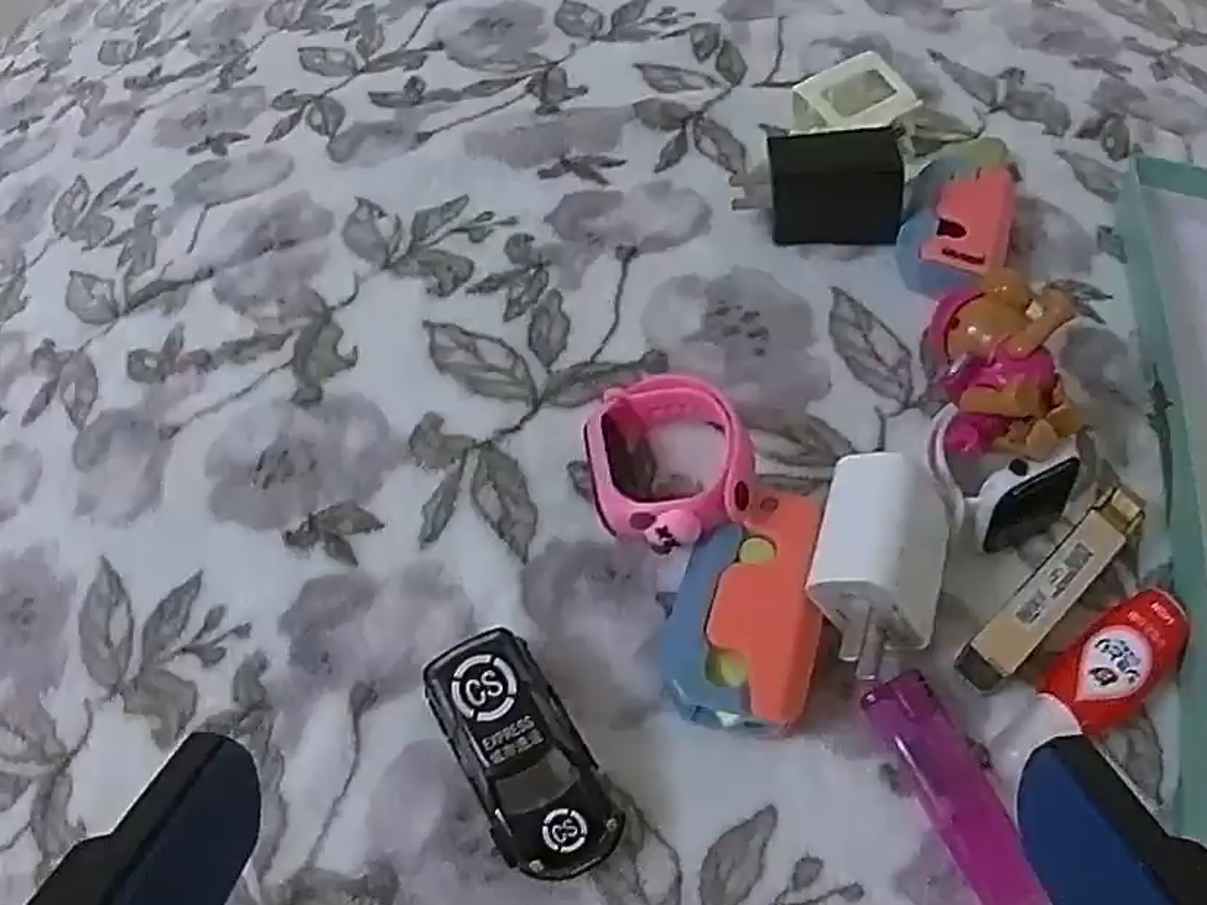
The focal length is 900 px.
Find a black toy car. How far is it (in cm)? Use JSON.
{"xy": [551, 817], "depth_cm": 22.5}
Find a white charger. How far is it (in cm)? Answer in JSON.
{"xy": [876, 565], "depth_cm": 23.1}
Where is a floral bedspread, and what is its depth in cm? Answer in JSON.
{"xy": [177, 387], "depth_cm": 33.6}
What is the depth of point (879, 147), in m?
0.319
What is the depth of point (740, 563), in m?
0.258
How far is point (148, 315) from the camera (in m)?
0.361
